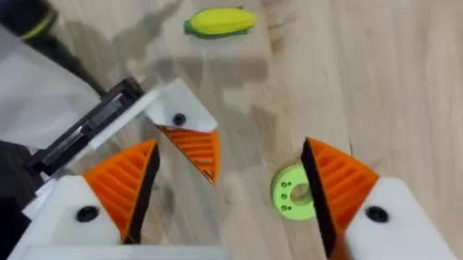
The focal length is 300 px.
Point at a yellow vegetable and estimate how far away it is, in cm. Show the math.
Position in the image: (221, 22)
Edge pixels: (183, 25), (255, 20)
Apparent size = √((255 - 183)² + (25 - 20)²) = 72 px
Actual size ≈ 9.0 cm
Depth = focal length × actual size / apparent size = 300 × 9.0 / 72 = 37.5 cm
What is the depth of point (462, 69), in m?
0.459
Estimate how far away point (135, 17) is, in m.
0.382
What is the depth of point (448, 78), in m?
0.460
